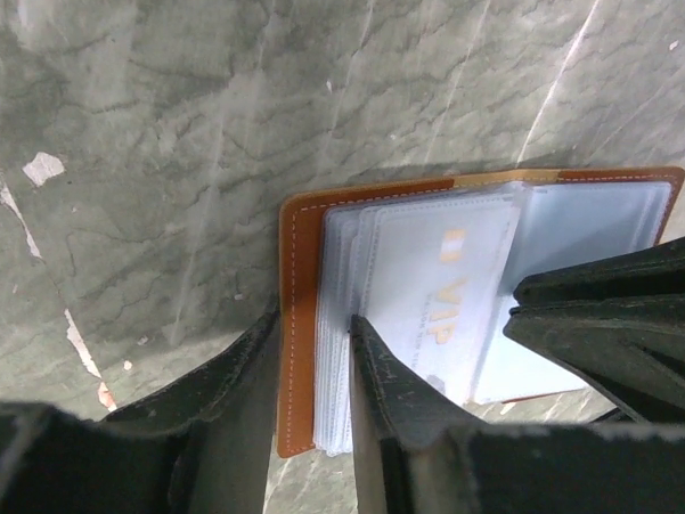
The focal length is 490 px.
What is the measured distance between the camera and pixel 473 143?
15.5 centimetres

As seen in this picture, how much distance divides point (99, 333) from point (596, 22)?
17.2cm

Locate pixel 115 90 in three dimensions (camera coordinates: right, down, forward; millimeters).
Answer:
(-47, -34, 101)

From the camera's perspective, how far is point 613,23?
0.157 meters

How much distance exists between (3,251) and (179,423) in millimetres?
69

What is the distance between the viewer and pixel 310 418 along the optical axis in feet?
0.592

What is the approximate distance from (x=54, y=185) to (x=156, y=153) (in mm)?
23

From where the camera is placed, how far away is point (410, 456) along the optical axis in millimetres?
43

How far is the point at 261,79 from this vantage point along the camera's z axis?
114 millimetres

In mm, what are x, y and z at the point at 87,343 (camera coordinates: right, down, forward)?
(-68, 23, 128)

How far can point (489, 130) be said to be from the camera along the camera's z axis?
0.510 ft

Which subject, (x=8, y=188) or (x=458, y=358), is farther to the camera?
(x=458, y=358)

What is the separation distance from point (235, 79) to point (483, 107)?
0.253 feet

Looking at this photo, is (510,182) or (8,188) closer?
(8,188)

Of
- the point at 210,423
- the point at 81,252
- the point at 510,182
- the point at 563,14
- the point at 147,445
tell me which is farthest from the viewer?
the point at 510,182

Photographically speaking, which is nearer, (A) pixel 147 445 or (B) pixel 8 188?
(A) pixel 147 445

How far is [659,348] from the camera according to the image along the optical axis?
139 millimetres

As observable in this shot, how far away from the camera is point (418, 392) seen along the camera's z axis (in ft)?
0.285

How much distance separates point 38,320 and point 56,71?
2.37 inches

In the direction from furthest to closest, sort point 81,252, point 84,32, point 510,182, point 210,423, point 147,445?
point 510,182 → point 81,252 → point 84,32 → point 210,423 → point 147,445

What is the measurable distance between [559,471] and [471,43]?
129mm

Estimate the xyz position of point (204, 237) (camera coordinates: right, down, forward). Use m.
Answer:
(-0.036, -0.005, 0.128)

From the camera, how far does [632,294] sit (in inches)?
6.22
